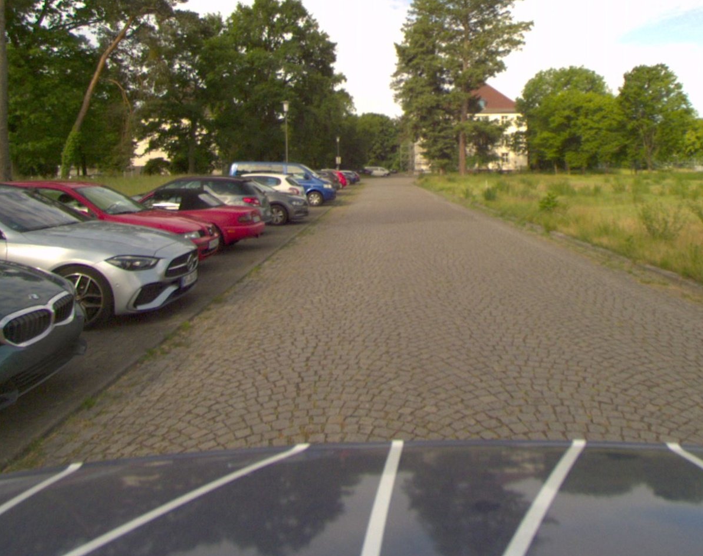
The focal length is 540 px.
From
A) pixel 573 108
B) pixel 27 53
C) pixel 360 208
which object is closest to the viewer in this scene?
pixel 360 208

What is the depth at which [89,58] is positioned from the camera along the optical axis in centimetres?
5182

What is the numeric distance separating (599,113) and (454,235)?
56765mm

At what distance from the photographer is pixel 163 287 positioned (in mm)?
6080

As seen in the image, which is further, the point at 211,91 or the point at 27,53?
the point at 211,91

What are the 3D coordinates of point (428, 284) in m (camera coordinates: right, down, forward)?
(1.13, 0.07, 7.62)

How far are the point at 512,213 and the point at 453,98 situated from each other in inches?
1796

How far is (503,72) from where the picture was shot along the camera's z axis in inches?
2197

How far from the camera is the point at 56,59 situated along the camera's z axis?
144ft

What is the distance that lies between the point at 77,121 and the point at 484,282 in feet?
160

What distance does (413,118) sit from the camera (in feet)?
219

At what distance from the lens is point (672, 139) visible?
47.1m

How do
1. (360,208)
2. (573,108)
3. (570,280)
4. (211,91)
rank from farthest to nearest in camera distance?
(573,108)
(211,91)
(360,208)
(570,280)

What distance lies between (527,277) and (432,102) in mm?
56522

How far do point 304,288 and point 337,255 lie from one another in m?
2.88

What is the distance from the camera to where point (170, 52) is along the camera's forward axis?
1796 inches

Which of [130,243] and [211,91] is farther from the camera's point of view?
[211,91]

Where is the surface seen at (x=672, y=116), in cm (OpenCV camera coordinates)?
(2983, -1450, 4524)

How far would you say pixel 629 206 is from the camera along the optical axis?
18.7m

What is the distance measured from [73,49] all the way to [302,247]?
43750mm

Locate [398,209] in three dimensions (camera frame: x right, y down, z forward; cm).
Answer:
(196, -262, 2058)

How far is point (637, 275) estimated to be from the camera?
7.99m

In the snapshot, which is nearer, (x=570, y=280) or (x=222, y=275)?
(x=570, y=280)
